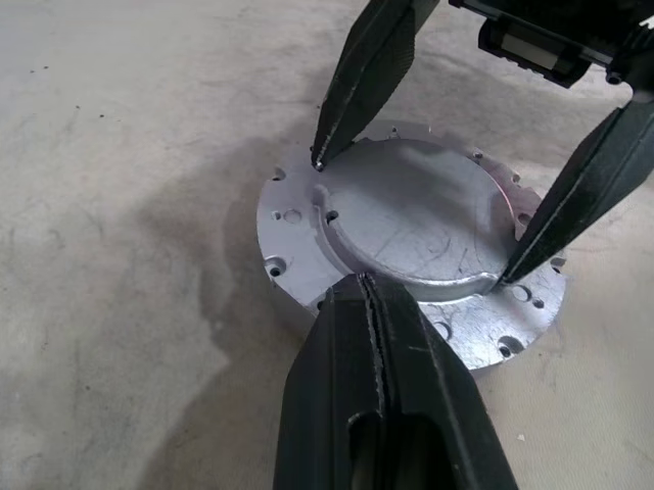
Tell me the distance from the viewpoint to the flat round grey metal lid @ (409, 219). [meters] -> Maybe 0.115 m.
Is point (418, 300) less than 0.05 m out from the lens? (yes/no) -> no
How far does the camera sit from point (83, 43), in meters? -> About 0.215 m from the camera.
